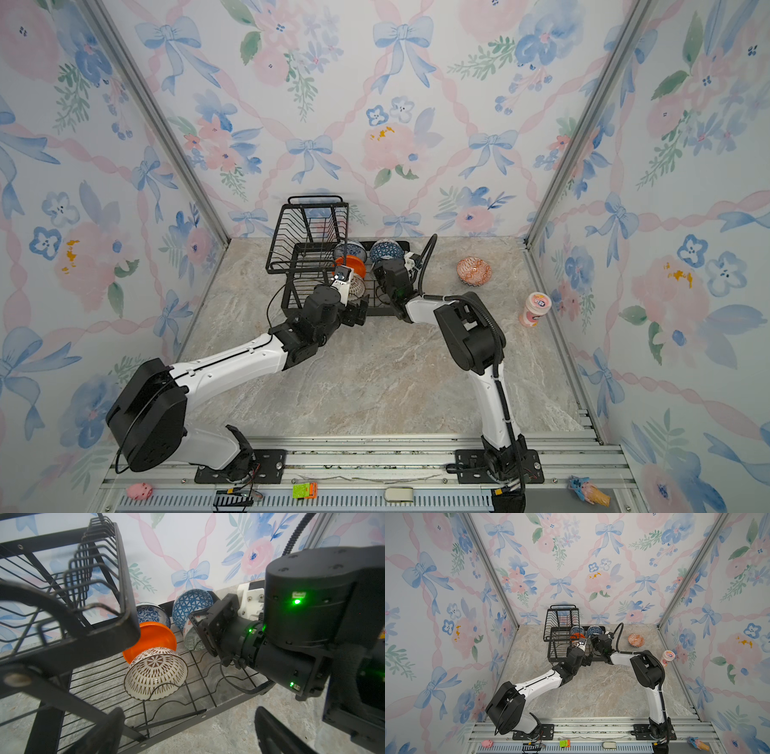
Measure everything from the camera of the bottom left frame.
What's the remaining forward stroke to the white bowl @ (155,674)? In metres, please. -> Around 0.166m.
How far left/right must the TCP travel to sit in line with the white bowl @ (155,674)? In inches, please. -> 2.8in to the left.
